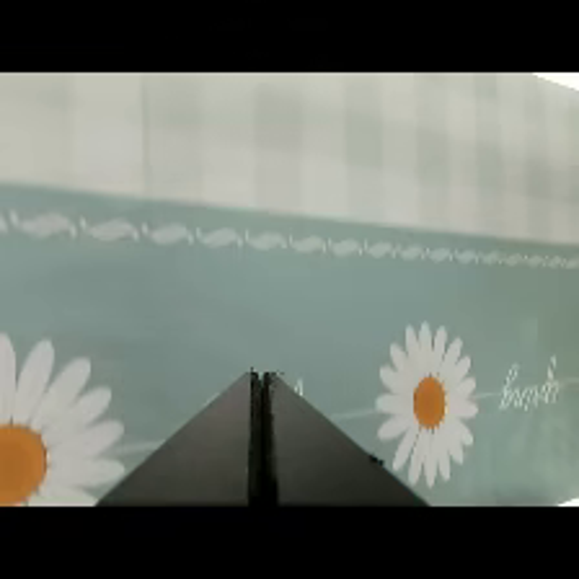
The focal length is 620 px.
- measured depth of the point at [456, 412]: 20.1 inches.
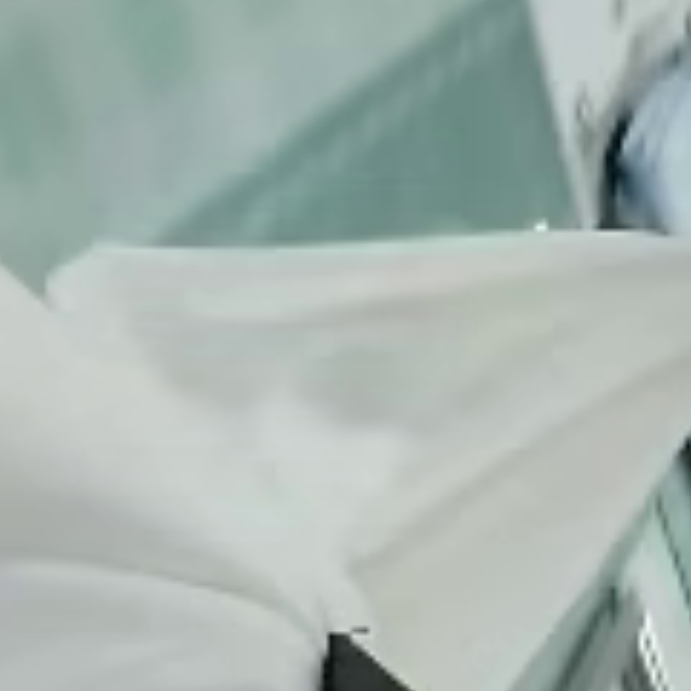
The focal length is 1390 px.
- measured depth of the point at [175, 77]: 21.3 inches.
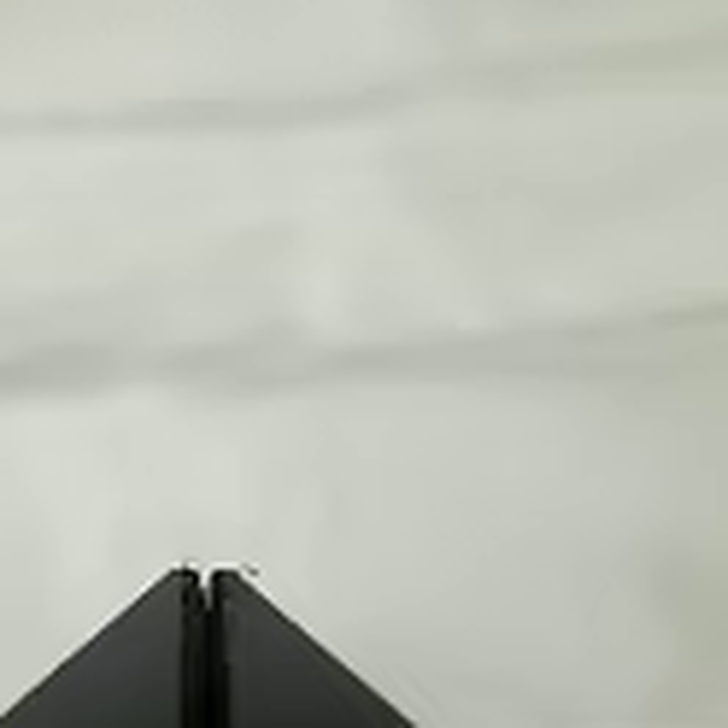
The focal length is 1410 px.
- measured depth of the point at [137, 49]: 11.4 inches.
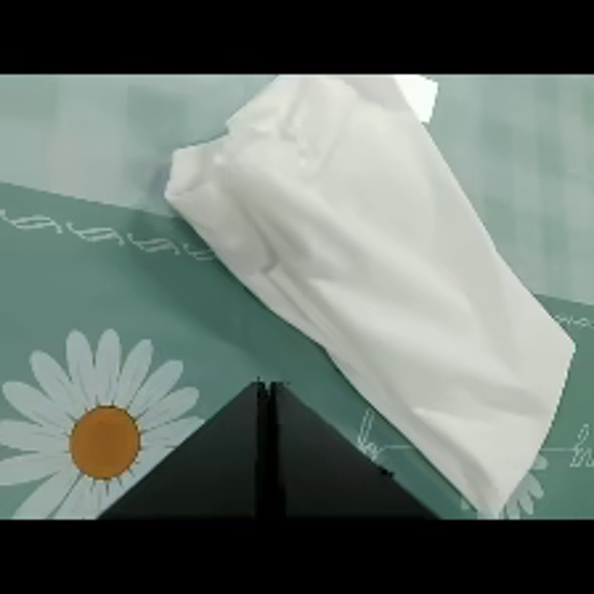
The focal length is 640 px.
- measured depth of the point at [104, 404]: 13.5 inches.
